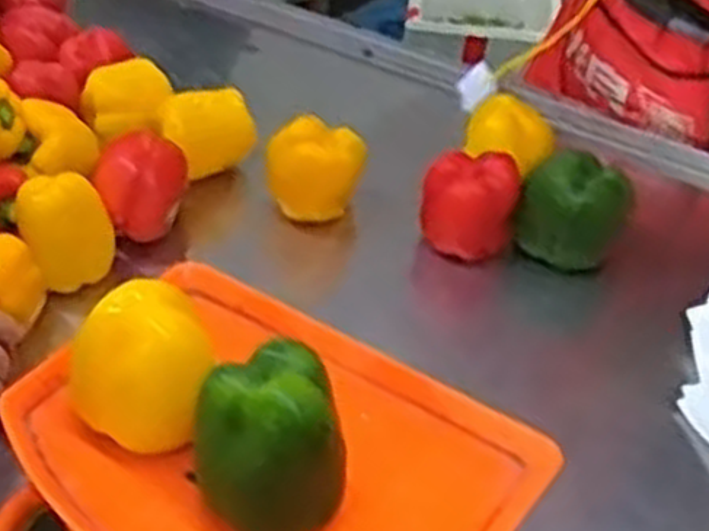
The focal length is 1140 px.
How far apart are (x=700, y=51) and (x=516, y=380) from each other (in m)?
0.402

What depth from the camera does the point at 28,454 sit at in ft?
2.167

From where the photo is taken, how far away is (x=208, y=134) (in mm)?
1068

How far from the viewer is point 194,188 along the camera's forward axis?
1088mm

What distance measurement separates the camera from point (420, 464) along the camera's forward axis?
0.676 metres

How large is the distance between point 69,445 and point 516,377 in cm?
42.4

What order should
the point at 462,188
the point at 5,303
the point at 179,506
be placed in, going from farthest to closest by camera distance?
the point at 462,188
the point at 5,303
the point at 179,506

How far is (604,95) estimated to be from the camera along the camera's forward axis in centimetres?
121.4

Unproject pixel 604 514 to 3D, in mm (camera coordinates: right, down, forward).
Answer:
(168, 171, 832)

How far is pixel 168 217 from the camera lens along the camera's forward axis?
1.007 m

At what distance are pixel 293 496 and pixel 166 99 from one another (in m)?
0.555

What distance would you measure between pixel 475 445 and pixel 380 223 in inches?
18.17

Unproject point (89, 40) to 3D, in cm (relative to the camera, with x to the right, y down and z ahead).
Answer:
(-28.2, -24.0, 117.9)

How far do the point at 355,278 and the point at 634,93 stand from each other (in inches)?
14.11

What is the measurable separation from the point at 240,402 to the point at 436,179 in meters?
0.482

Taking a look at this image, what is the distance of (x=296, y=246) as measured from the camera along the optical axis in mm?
1095

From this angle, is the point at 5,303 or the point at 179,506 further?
the point at 5,303

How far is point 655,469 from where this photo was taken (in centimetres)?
88.1

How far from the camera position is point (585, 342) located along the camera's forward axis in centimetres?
101.1

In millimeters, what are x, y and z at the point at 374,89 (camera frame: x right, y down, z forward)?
(18, -189, 1230)

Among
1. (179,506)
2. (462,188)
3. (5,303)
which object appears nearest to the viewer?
(179,506)
